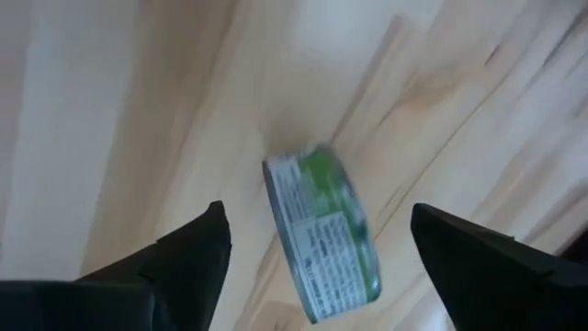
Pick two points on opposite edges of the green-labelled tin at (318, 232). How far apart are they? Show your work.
Physical size ~ 3.3 cm
Edge pixels: (281, 244), (365, 218)
Apparent size = sqrt((365 - 281)**2 + (244 - 218)**2) = 88 px
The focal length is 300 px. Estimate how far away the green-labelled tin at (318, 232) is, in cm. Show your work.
Distance from the camera = focal length * physical size / apparent size = 300 * 3.3 / 88 = 11.2 cm
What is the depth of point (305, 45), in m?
0.155
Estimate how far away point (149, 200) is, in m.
0.179
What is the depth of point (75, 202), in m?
0.172
